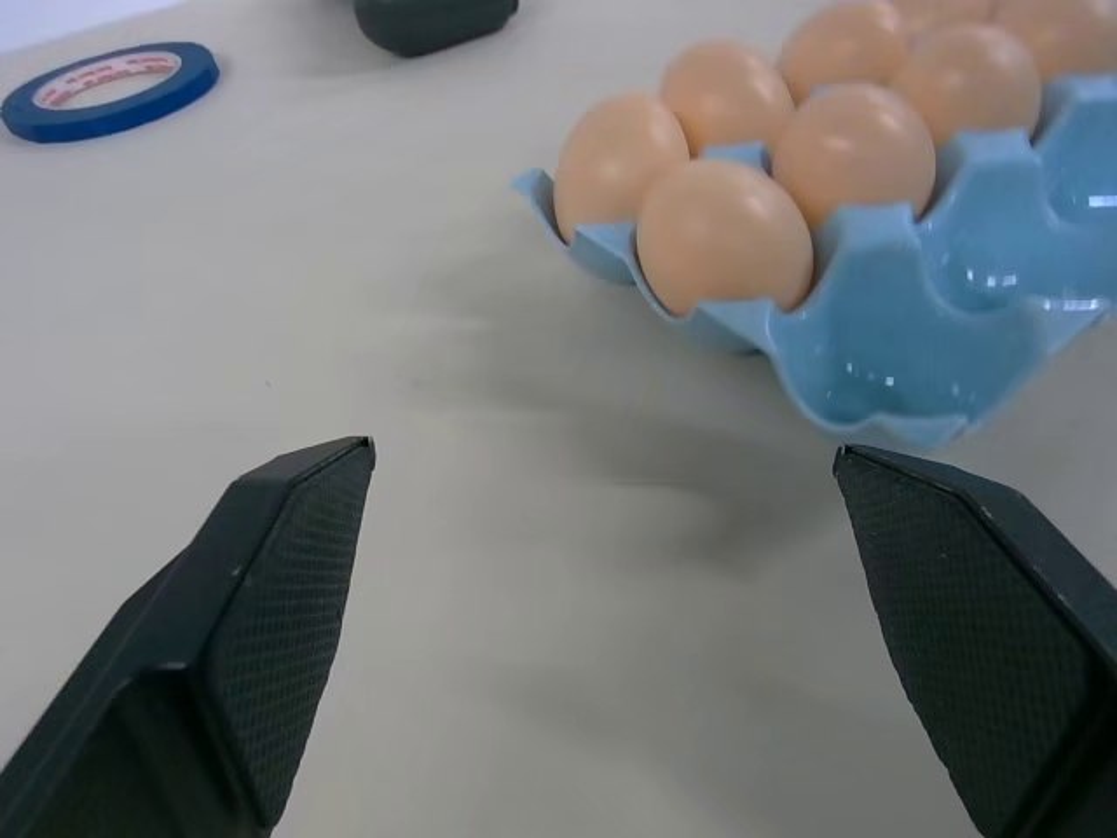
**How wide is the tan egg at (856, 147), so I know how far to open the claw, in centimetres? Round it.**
4 centimetres

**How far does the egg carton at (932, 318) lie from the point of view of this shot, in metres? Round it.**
Maybe 0.14 metres.

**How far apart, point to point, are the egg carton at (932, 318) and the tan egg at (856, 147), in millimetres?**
I'd say 42 millimetres.

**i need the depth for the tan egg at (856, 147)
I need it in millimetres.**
I'd estimate 149 millimetres.

